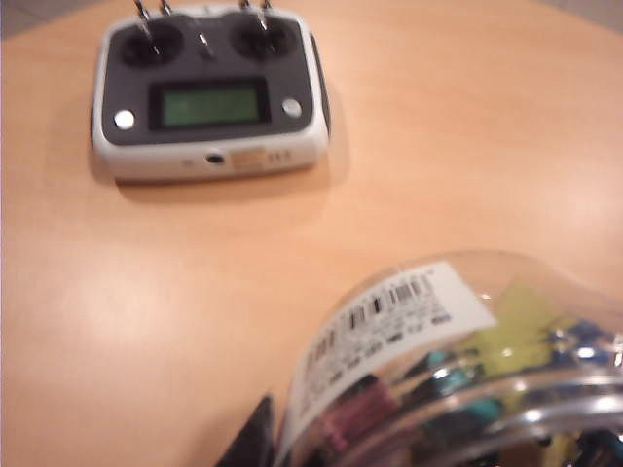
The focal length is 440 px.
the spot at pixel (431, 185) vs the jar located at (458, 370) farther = The spot at pixel (431, 185)
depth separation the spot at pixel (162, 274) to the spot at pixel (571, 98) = 11.5 centimeters
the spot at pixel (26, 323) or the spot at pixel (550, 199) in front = The spot at pixel (26, 323)
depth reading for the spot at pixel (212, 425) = 24.0 centimeters
